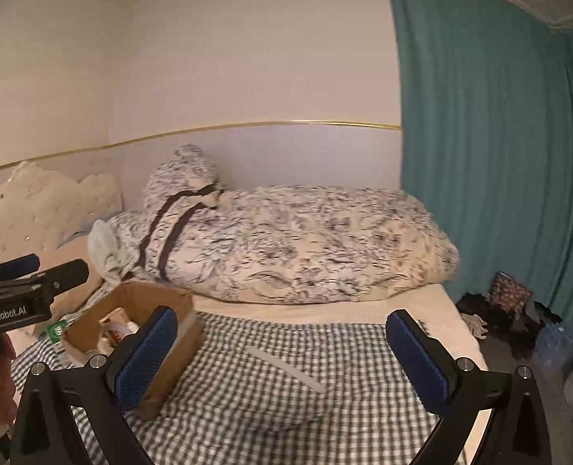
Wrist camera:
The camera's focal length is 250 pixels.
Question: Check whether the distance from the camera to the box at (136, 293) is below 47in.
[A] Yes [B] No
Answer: A

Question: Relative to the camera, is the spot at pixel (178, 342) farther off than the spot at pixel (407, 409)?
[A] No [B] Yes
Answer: B

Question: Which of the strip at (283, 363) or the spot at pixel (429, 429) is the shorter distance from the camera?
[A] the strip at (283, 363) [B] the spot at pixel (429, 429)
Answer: B

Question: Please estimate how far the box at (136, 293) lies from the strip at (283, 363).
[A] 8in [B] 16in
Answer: B

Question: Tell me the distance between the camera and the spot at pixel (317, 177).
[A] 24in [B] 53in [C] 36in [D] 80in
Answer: B

